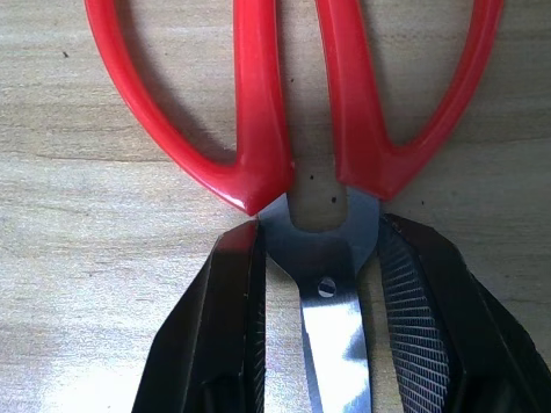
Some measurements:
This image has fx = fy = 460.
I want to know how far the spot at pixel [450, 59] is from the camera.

It's 0.105 m away.

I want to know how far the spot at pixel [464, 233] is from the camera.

It's 0.105 m away.

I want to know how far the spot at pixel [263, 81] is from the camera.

It's 0.099 m away.

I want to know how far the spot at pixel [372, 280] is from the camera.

It's 0.109 m away.

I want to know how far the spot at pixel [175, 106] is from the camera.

It's 0.107 m away.

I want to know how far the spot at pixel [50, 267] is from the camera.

It's 0.111 m away.

